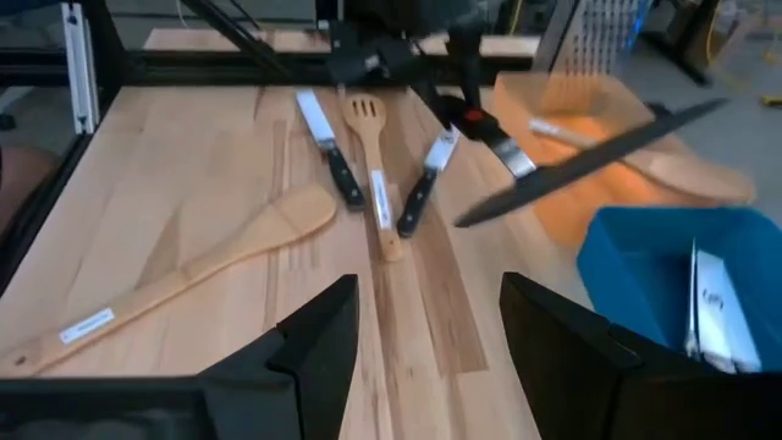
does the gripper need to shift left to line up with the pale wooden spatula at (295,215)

yes

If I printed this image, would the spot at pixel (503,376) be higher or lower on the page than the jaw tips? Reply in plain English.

The spot at pixel (503,376) is lower in the image.

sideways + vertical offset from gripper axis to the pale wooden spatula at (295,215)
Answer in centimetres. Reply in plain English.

To center the pale wooden spatula at (295,215) on the tool axis, the gripper moves 12.5 cm to the left and 9.1 cm down.

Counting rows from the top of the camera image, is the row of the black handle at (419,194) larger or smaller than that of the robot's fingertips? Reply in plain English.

The row number is smaller for the black handle at (419,194).

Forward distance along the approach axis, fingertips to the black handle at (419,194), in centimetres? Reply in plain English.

The gripper's remaining advance to be level with the black handle at (419,194) is 33.2 cm.

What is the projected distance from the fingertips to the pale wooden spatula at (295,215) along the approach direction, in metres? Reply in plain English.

The axial distance from the jaws to the pale wooden spatula at (295,215) is 0.304 m.

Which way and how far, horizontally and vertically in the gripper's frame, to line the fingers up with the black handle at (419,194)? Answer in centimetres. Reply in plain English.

The sideways and vertical offset from the gripper's axis to the black handle at (419,194) is 1.1 cm to the right and 7.6 cm down.

